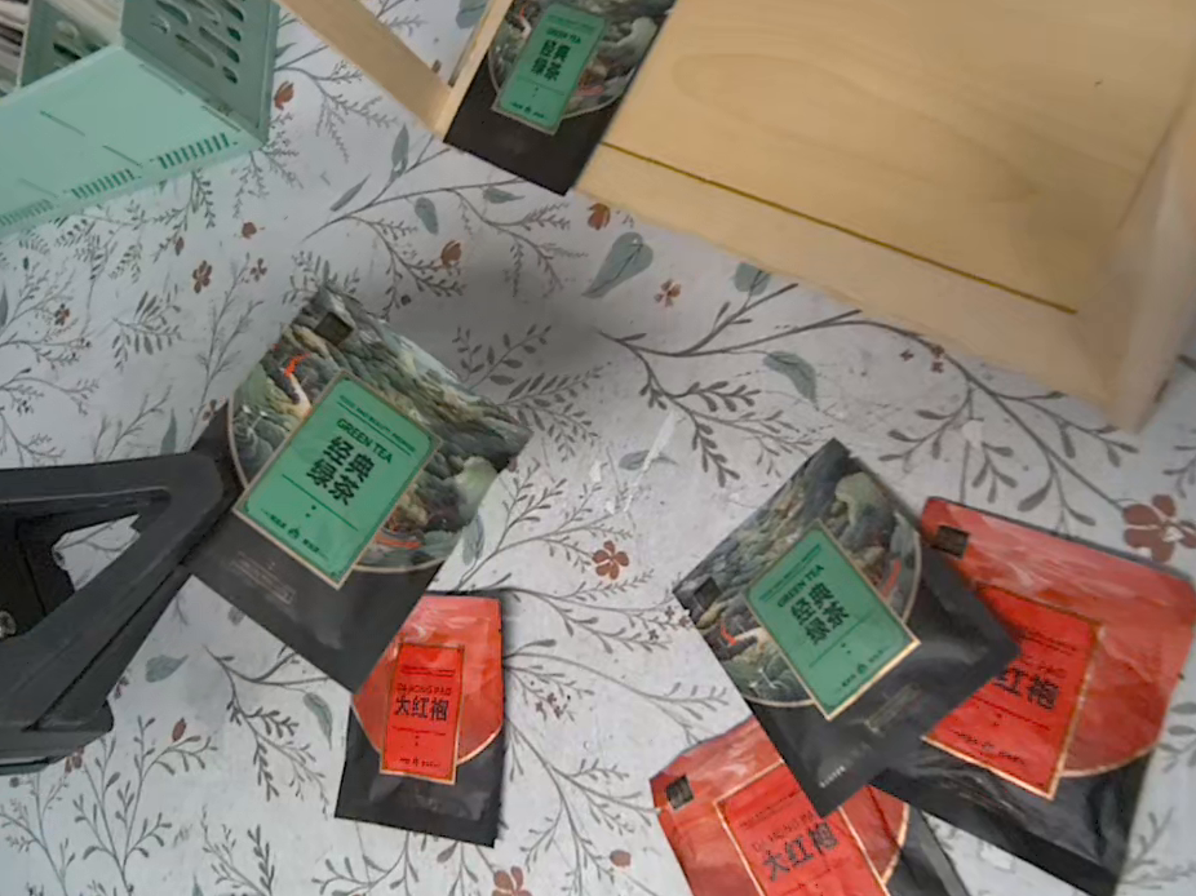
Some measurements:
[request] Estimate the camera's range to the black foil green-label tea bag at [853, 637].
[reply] About 11.2 inches.
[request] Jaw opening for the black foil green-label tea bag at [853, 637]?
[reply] That'd be about 3.0 inches.
